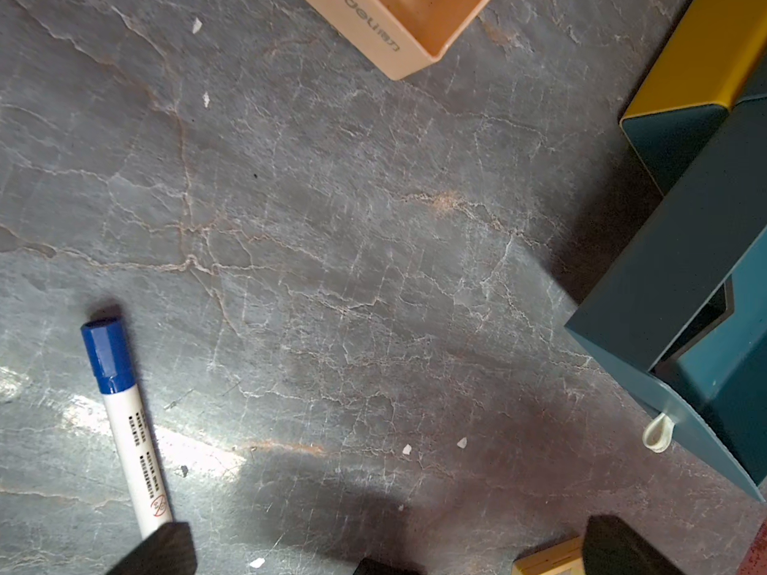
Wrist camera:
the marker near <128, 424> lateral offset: 126 mm to the left
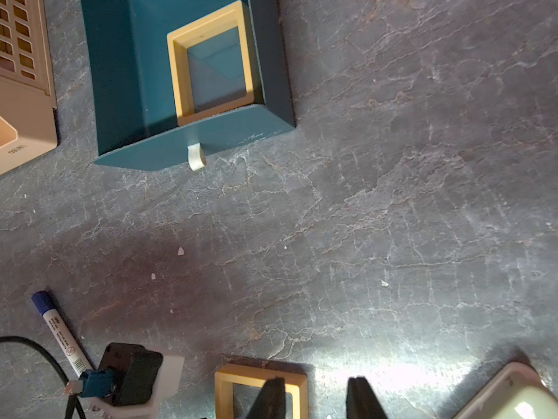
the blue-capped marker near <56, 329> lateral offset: 326 mm to the left
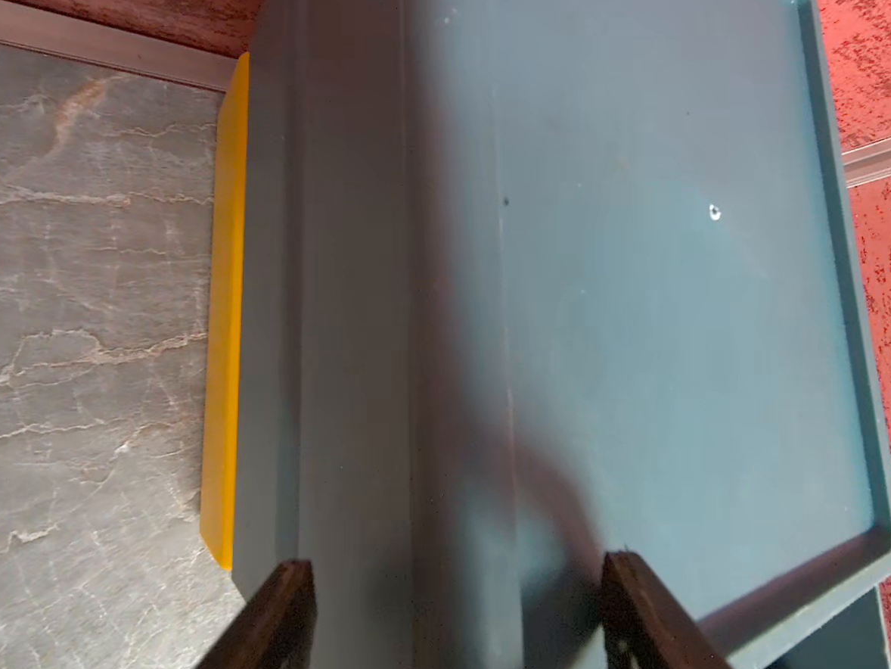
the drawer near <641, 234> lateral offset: 44 mm to the right
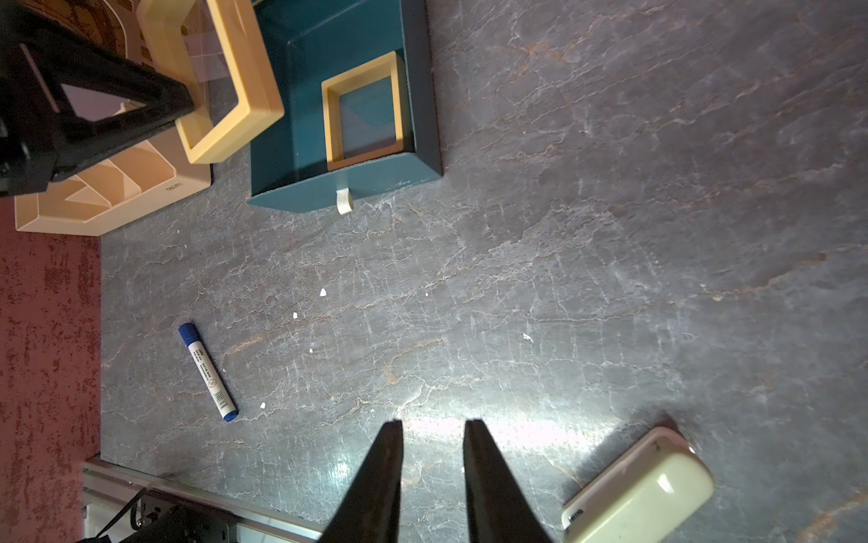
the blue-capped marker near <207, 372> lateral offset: 289 mm to the left
